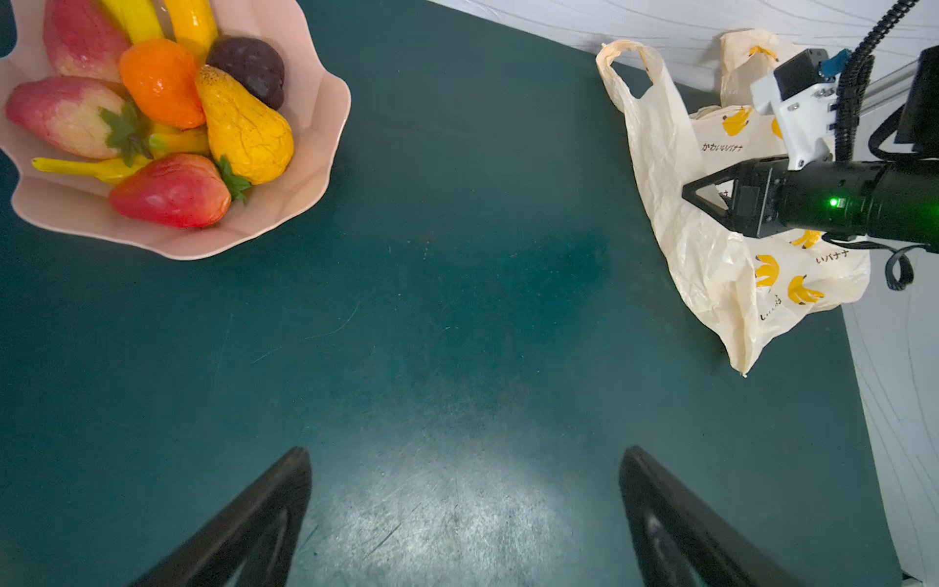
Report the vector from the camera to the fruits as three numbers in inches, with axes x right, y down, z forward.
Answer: -9.1, -4.9, 10.0
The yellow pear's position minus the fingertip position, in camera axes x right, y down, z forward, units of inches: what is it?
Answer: -7.0, -6.6, 6.7
